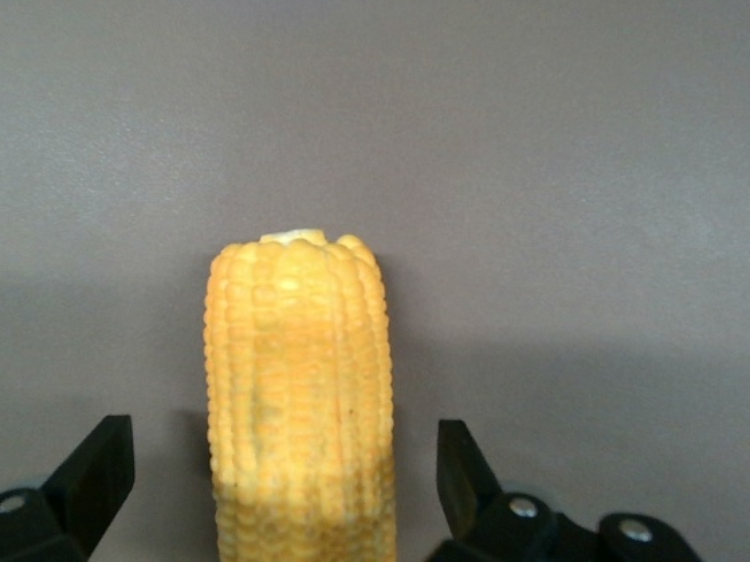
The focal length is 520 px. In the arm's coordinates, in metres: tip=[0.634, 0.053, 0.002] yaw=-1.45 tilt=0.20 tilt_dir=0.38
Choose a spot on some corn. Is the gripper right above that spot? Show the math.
Corn: at (298, 364)
Going straight down, the gripper lands at: (289, 431)
Error right in the image ≈ 0.006 m
Error up in the image ≈ 0.027 m
Image right, in the arm's axes = (cos(yaw), sin(yaw)) = (cos(-1.45), sin(-1.45)) = (0.121, -0.993)
Image up, in the arm's axes = (-sin(yaw), cos(yaw)) = (0.993, 0.121)
Move = error right × image right + error up × image up = 0.006 × (0.121, -0.993) + 0.027 × (0.993, 0.121) = (0.028, -0.003) m
Target = tip + move = (0.634, 0.053) + (0.028, -0.003) = (0.662, 0.050) m
Distance to move = √(0.028² + (-0.003)²) = 0.028 m
Lined up (within 0.02 m)? 0.028 ≥ 0.02, so no
